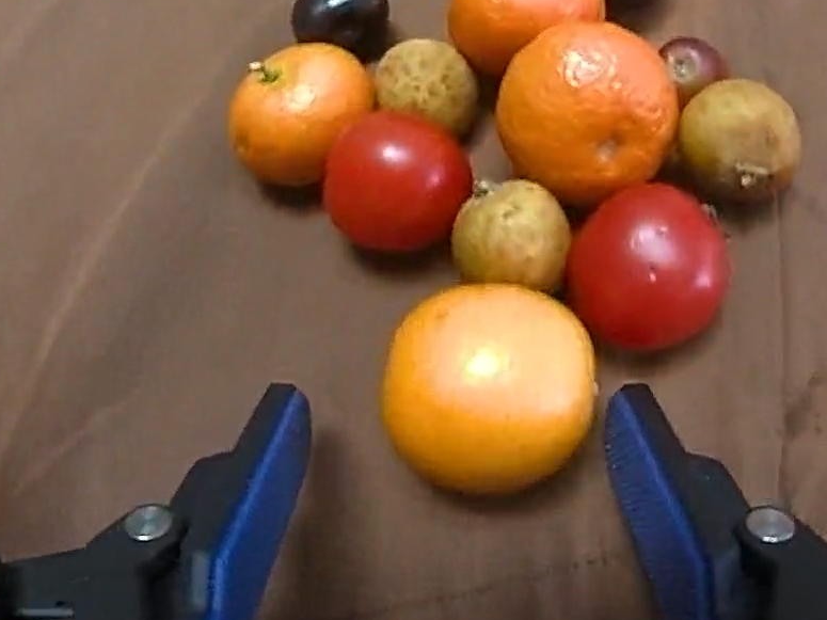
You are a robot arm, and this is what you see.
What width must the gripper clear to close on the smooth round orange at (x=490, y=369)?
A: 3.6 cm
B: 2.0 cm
A
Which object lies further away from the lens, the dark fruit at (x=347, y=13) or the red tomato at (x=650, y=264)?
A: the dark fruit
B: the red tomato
A
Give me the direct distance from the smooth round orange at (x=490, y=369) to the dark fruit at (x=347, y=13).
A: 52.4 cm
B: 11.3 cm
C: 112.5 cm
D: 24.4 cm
B
